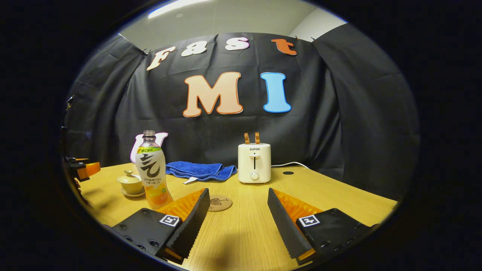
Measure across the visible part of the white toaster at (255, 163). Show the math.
Real span ≈ 13.1 cm
Endpoints: (238, 163), (270, 163)
Span in pixels = 270 - 238 = 32 px
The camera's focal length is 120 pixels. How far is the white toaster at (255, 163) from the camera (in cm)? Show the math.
Distance = focal length · real span / span in pixels = 120 · 13.1 / 32 = 49.1 cm
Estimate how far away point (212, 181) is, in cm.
50.2
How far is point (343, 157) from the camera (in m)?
0.619
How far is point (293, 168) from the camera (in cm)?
68.5
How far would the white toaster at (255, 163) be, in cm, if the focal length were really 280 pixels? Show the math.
Distance = focal length · real span / span in pixels = 280 · 13.1 / 32 = 114.6 cm
